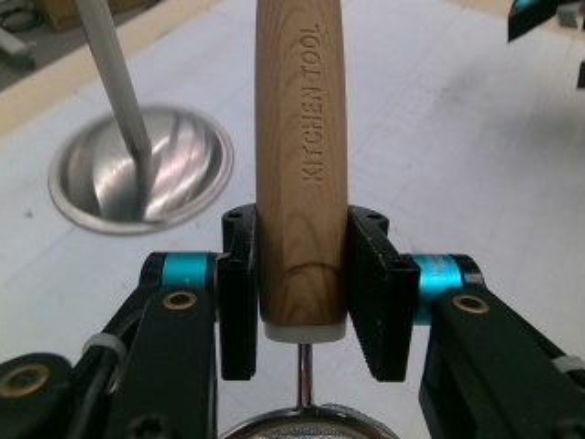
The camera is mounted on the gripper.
Which one is more distant from the lens: the spot at x=306, y=220 or the spot at x=425, y=103?
spot at x=425, y=103
So which is further, the strainer seen at x=302, y=172 or the spot at x=57, y=189?
spot at x=57, y=189
Depth estimate for the spot at x=41, y=72, please. Measure in millimeters. Digits only.
414
Can you tell me whether the spot at x=499, y=216 or the spot at x=57, y=238 is closer to the camera?
spot at x=57, y=238
